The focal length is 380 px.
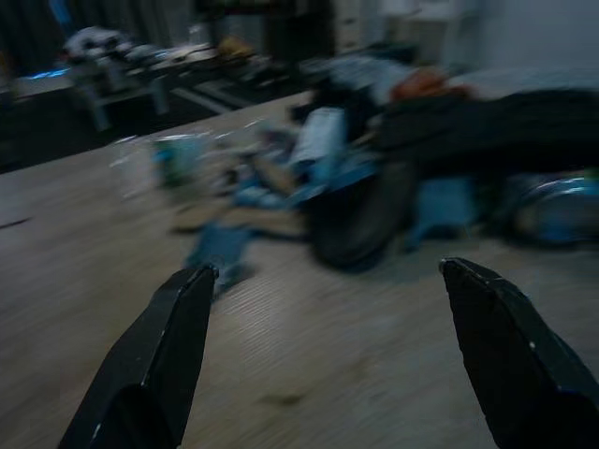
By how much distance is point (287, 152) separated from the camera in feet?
1.549

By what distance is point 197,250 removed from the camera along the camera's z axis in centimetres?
34.5

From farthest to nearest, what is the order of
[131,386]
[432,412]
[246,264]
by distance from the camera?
[246,264] → [432,412] → [131,386]

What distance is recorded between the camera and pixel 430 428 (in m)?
0.199

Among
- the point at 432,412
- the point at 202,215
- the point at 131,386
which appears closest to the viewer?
the point at 131,386

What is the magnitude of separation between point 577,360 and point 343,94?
49.5cm

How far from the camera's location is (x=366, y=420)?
0.205 metres

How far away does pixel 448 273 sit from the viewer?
0.105m

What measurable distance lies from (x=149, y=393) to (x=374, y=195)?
309 millimetres

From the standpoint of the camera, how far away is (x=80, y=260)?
35.1 cm

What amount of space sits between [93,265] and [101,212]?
0.102m

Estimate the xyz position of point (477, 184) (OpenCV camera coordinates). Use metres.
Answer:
(0.162, -0.036, 0.358)

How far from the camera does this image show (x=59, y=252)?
0.368 meters

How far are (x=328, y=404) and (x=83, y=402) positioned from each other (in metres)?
0.175

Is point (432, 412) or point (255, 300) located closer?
point (432, 412)

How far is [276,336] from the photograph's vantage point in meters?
0.258

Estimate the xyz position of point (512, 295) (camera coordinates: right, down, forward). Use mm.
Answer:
(44, 15, 81)

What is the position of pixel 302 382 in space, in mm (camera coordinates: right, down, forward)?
(0, 94, 228)

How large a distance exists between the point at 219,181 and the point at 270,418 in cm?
29.5

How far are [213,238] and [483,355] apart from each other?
0.299 meters

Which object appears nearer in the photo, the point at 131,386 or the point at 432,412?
the point at 131,386

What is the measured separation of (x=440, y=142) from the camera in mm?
368

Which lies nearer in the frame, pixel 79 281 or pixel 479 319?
pixel 479 319
